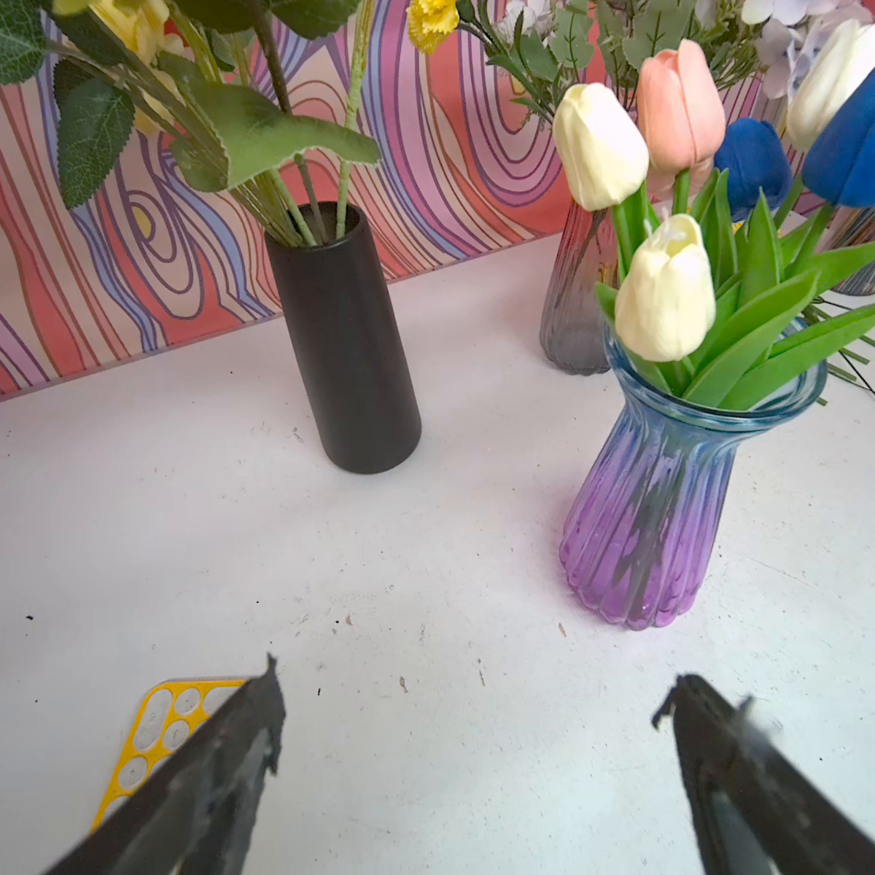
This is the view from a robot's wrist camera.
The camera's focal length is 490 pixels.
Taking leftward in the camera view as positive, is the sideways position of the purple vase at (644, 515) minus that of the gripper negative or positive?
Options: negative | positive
negative

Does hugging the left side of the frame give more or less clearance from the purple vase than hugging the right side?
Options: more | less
more

